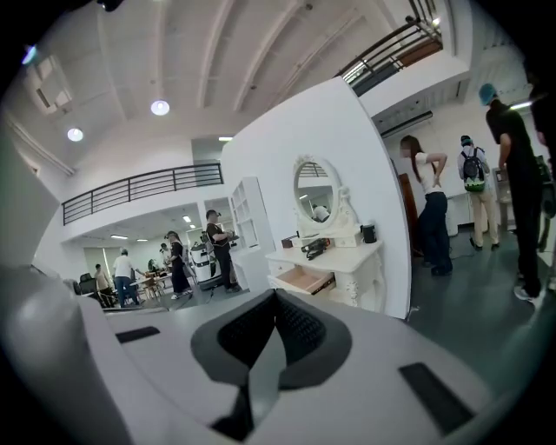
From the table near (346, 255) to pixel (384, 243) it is 13.2 inches.
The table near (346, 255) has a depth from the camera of 28.1 inches.
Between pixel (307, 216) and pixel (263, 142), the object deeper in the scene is pixel (263, 142).
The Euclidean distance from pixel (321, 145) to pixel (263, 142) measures 41.1 inches.
